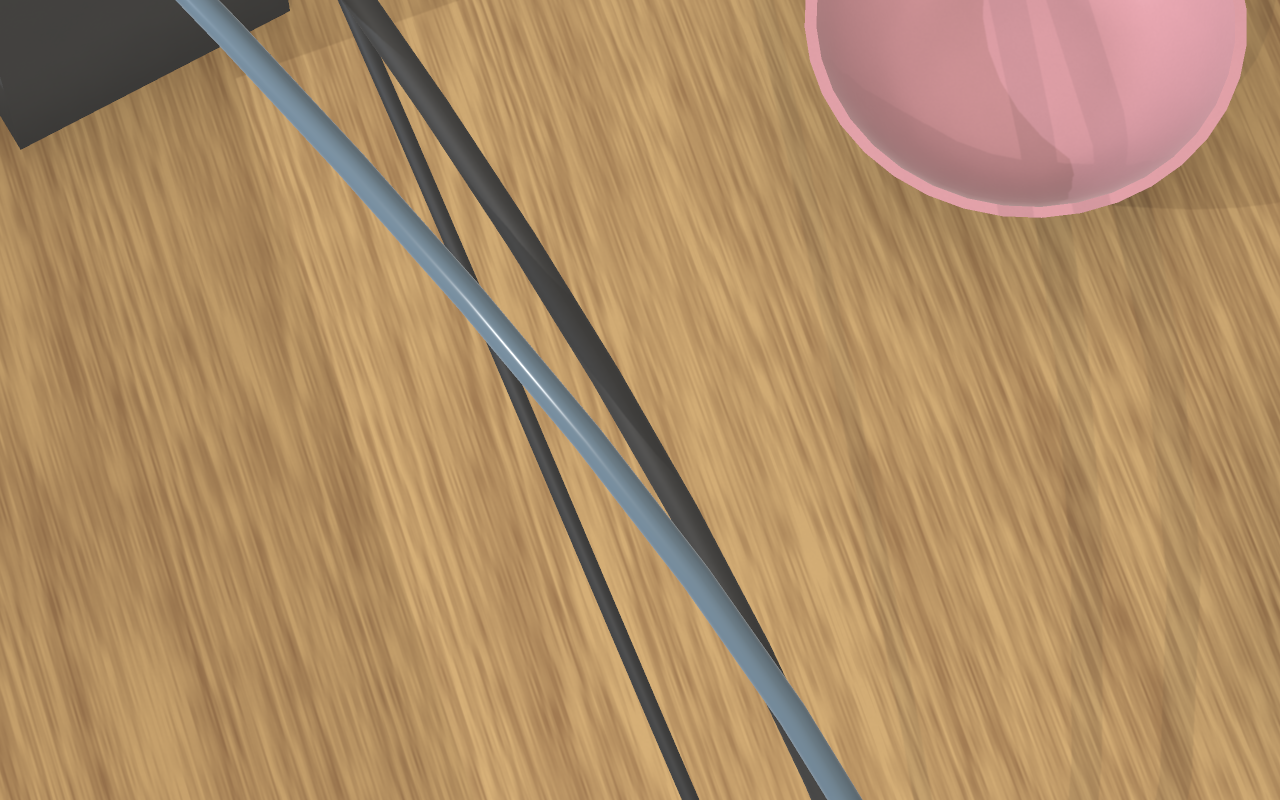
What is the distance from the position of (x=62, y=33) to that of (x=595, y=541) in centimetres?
18.5

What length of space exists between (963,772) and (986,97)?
183mm

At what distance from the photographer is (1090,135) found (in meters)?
1.254

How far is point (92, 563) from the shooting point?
1.213 m

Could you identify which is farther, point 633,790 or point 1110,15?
point 1110,15

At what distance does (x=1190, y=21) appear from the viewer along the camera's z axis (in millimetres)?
1254

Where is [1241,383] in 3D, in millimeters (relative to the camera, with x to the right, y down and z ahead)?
(152, -4, 1230)

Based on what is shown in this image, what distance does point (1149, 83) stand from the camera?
1.257 metres

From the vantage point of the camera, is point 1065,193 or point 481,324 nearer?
point 481,324

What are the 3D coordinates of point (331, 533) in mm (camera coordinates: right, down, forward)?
(-77, 33, 1216)

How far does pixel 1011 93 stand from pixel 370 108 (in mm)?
166

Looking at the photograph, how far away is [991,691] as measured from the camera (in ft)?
3.930

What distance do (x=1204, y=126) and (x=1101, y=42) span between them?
51mm

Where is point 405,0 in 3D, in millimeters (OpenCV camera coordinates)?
(-62, -105, 1276)

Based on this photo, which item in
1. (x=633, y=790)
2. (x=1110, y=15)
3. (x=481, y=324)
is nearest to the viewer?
(x=481, y=324)

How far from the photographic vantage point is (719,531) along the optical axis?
121.5cm

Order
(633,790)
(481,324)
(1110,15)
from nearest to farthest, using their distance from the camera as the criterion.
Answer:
(481,324) < (633,790) < (1110,15)

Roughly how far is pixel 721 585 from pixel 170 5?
34.8 cm

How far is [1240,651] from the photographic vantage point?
3.942 ft

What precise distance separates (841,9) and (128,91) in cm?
18.6

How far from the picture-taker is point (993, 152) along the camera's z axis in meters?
1.252

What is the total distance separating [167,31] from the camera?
1.246 meters
